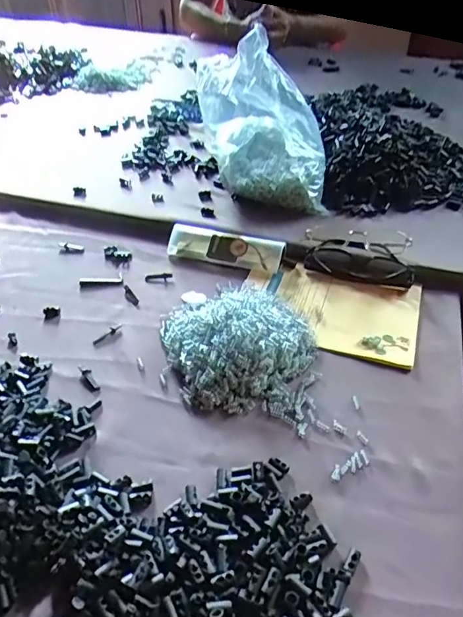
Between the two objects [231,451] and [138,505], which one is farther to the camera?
[231,451]

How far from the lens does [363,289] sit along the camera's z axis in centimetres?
62.4

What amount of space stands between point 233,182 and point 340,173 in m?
0.171

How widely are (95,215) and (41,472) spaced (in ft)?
1.386

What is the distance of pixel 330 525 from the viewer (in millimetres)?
403

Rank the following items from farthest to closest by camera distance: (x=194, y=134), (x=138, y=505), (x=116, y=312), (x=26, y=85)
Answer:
(x=26, y=85), (x=194, y=134), (x=116, y=312), (x=138, y=505)

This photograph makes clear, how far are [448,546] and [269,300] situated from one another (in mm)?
296

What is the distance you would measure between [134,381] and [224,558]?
206mm

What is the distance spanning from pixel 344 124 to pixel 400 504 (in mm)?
656

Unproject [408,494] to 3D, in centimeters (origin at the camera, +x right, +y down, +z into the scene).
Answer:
(15.1, 15.9, 42.4)

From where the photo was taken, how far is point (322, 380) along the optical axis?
514 mm

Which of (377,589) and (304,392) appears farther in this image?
(304,392)

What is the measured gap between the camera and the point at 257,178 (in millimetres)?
722

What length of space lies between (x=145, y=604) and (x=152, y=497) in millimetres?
86

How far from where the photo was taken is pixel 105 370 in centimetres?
52.9

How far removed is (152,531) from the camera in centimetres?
39.3

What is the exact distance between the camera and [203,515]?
0.400 metres

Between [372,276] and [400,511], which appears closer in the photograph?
[400,511]

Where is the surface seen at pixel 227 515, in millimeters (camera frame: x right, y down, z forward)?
(-3, 167, 400)

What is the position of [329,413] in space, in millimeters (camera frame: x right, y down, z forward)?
(95, 102, 483)

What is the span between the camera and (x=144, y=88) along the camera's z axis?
1152 millimetres

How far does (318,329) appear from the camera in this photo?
1.861ft

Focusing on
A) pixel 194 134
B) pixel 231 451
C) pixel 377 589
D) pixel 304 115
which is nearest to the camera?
pixel 377 589
